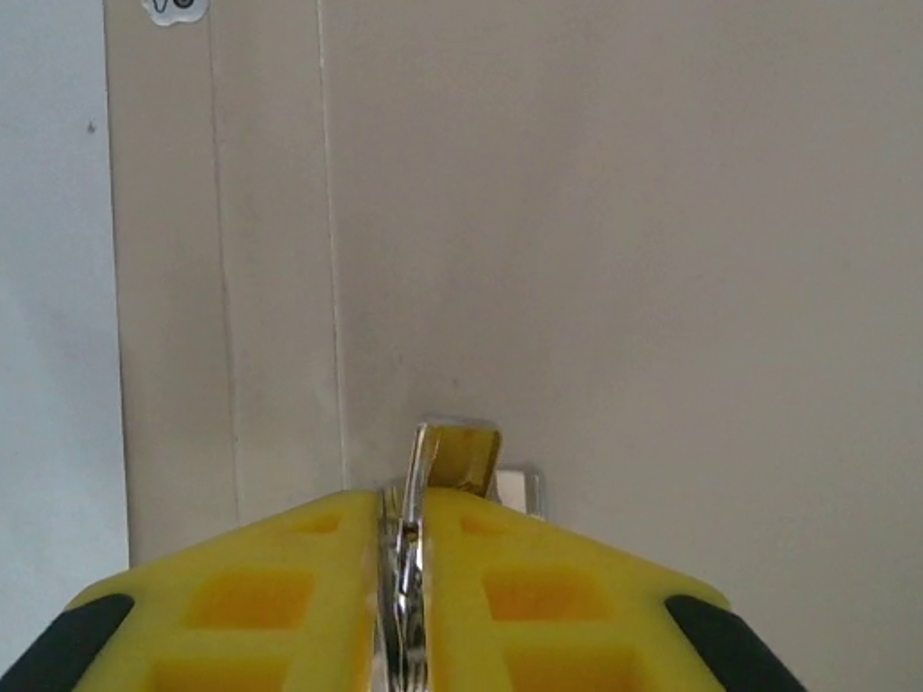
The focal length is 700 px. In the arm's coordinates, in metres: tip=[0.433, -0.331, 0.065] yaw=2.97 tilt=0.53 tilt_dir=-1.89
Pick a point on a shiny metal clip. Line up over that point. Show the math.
Shiny metal clip: pixel (457, 451)
Where the gripper would land: (383, 469)
Gap right in the picture: about 0.012 m
Gap up in the picture: about 0.004 m
Picture right, in the arm's axes = (cos(yaw), sin(yaw)) = (cos(2.97), sin(2.97)) = (-0.985, 0.171)
Picture up, in the arm's axes = (-sin(yaw), cos(yaw)) = (-0.171, -0.985)
Move = gap right * picture right + gap up * picture up = 0.012 * (-0.985, 0.171) + 0.004 * (-0.171, -0.985) = (-0.013, -0.002) m
New position = tip + move = (0.433, -0.331) + (-0.013, -0.002) = (0.420, -0.333) m
Distance to move = sqrt((-0.013)^2 + (-0.002)^2) = 0.013 m
Lined up to begin with (within 0.02 m)? 0.013 < 0.02, so yes
